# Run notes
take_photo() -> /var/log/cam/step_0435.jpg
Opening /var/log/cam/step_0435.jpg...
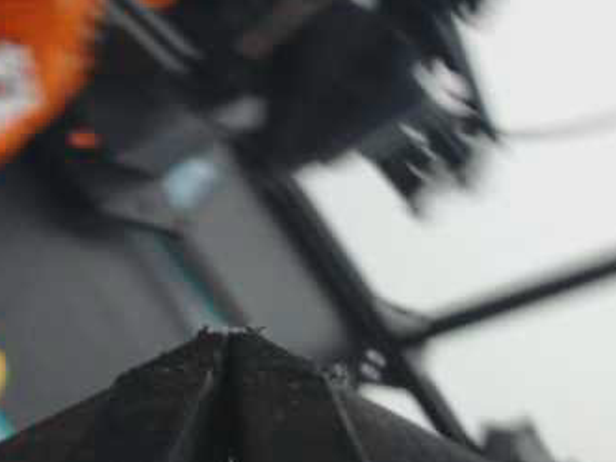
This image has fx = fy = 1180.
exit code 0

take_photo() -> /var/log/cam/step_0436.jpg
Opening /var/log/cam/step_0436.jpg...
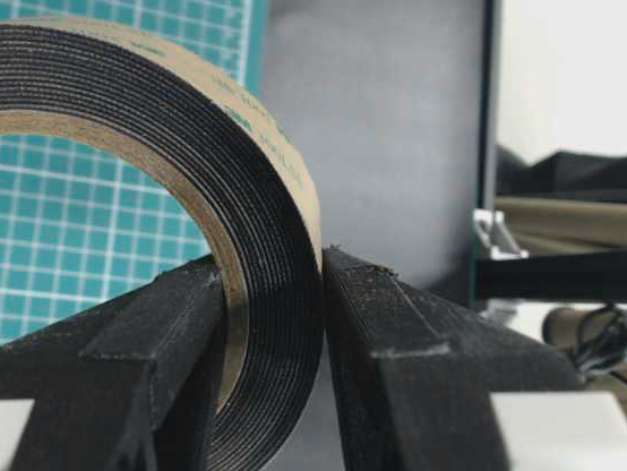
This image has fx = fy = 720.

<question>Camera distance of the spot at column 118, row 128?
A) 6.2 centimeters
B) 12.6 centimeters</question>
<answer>B)</answer>
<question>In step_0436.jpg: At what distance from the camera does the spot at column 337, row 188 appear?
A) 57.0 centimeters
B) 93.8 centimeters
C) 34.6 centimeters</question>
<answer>C)</answer>
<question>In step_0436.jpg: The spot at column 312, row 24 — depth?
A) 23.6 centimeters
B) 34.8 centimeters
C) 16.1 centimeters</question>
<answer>B)</answer>
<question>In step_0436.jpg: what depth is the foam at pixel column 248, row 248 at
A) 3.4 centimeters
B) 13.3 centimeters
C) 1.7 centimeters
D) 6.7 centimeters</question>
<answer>B)</answer>
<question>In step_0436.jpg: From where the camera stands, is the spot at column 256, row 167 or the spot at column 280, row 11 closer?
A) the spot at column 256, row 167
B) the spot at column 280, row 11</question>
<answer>A)</answer>
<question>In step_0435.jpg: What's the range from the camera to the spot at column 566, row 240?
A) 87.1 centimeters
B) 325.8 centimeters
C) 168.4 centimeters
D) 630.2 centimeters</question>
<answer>C)</answer>
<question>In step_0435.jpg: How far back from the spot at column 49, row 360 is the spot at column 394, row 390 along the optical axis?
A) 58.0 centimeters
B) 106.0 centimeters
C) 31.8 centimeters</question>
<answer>C)</answer>
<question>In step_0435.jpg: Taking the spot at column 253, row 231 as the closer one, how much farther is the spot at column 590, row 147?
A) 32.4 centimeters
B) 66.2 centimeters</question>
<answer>B)</answer>
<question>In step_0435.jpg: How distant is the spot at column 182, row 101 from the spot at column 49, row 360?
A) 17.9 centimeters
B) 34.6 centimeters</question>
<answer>A)</answer>
